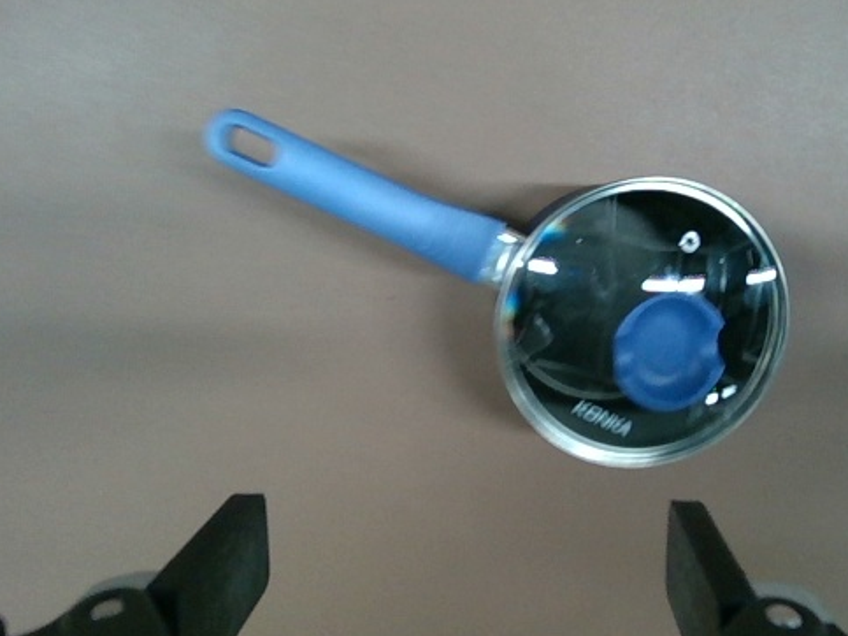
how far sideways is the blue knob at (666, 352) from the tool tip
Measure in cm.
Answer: It comes to 8.9 cm to the right.
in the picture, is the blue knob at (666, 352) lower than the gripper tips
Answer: No.
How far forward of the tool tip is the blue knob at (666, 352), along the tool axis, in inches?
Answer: 7.2 in along the approach axis.
